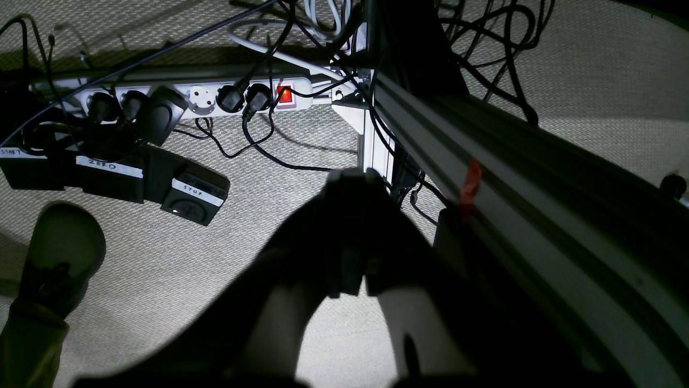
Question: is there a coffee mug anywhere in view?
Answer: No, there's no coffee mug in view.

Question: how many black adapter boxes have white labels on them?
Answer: three

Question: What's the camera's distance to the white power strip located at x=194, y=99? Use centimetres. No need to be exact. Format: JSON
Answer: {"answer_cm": 38}

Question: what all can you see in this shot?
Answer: A power strip with plugs in it, black adapters with labels, lots of cables, a long metal rail or frame, a dark olive object at lower left, and grey carpet-like flooring.

